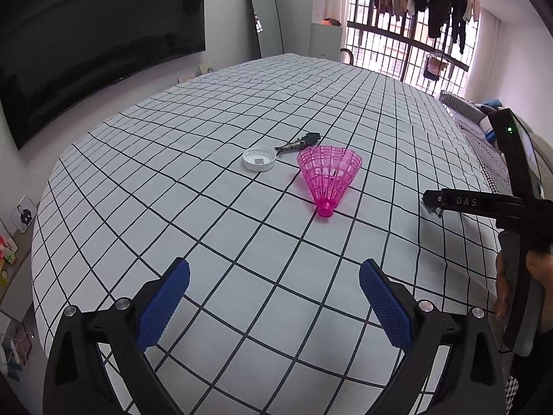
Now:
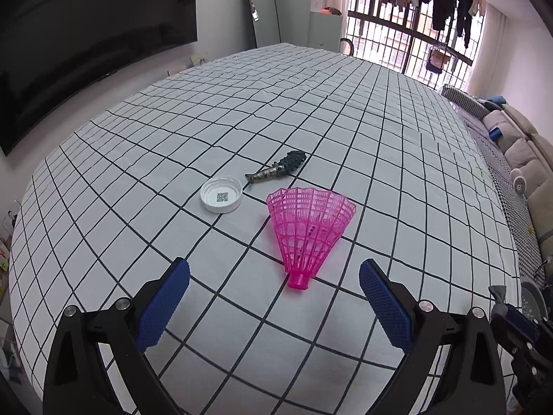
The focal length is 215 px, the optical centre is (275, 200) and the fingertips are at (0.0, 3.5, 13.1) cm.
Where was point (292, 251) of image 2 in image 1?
[320, 186]
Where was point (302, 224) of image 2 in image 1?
[326, 168]
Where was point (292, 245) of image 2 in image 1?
[319, 182]
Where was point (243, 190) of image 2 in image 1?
[275, 157]
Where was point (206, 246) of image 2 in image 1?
[249, 193]
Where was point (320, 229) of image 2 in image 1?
[338, 171]
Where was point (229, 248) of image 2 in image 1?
[268, 194]
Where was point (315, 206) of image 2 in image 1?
[334, 156]
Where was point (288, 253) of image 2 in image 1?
[317, 188]
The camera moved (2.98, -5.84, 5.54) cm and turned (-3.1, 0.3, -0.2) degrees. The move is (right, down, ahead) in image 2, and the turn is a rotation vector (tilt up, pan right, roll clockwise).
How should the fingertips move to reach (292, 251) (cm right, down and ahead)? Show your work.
Same point in image 1: (320, 186)
Lens distortion: small
Corrected for the turn = (320, 186) rotated by (3.1, -0.3, 0.2) degrees = (319, 174)
Parallax in y = 174 - 251 = -77 px
Pixels from centre = 174 - 200 = -26 px
Depth = (focal length * move down - pixels from centre * move ahead) / parallax = (215 * (-5.84) - (-26) * 5.54) / (-77) = (-1255.6 - (-144.04)) / (-77) = -1111.56 / (-77) = 14.4 cm
Right of the camera = (x - centre x) * depth / focal length = (292 - 275) * 14.4 / 215 = 1.1 cm
Down from the camera = (y - centre y) * depth / focal length = (251 - 200) * 14.4 / 215 = 3.4 cm
Offset = (right, down, depth) - fingertips = (1.1, 3.4, 14.4) - (0.0, 3.5, 13.1) = (1.1, -0.1, 1.3) cm
Would closing now pinch that exact spot? maybe
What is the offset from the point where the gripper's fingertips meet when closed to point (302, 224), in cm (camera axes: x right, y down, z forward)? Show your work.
Same point in image 1: (326, 168)
Lens distortion: small
Corrected for the turn = (326, 168) rotated by (3.1, -0.3, 0.2) degrees = (325, 156)
Parallax in y = 156 - 224 = -68 px
Pixels from centre = 156 - 200 = -44 px
Depth = (focal length * move down - pixels from centre * move ahead) / parallax = (215 * (-5.84) - (-44) * 5.54) / (-68) = (-1255.6 - (-243.76)) / (-68) = -1011.84 / (-68) = 14.9 cm
Right of the camera = (x - centre x) * depth / focal length = (302 - 275) * 14.9 / 215 = 1.9 cm
Down from the camera = (y - centre y) * depth / focal length = (224 - 200) * 14.9 / 215 = 1.7 cm
Offset = (right, down, depth) - fingertips = (1.9, 1.7, 14.9) - (0.0, 3.5, 13.1) = (1.9, -1.8, 1.8) cm
Would closing now pinch that exact spot? no
